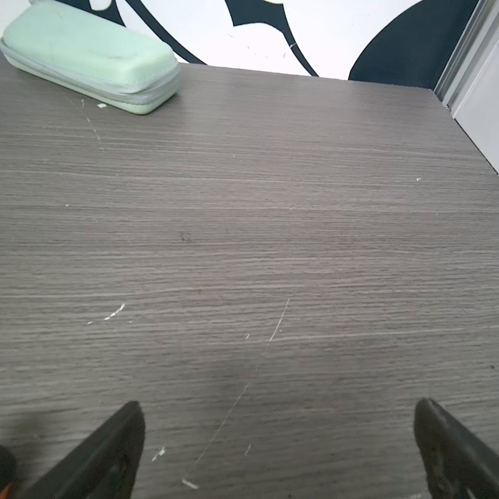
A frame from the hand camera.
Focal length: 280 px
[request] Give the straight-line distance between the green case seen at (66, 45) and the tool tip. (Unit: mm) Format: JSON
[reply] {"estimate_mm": 335}
